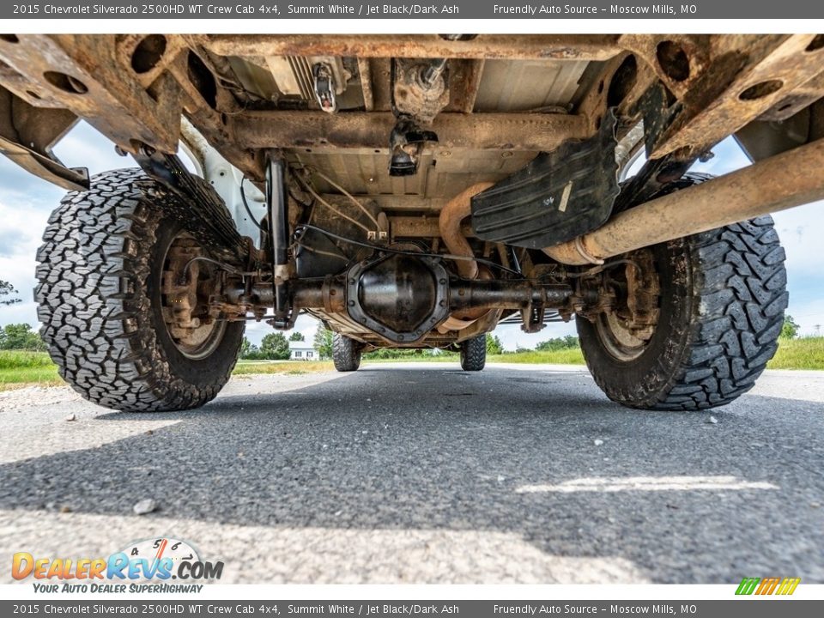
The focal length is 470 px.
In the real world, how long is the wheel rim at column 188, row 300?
It measures roughly 1.4 ft.
